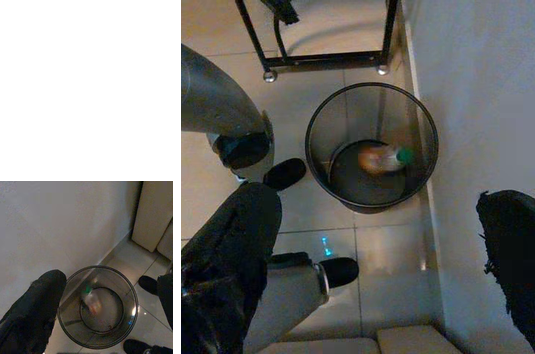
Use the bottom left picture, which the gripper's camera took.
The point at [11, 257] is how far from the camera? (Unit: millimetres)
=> 299
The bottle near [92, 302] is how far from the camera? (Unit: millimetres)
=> 690
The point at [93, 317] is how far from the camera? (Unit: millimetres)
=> 674
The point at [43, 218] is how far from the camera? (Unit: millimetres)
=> 297
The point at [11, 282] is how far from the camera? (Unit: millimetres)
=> 339
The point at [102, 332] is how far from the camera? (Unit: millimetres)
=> 631
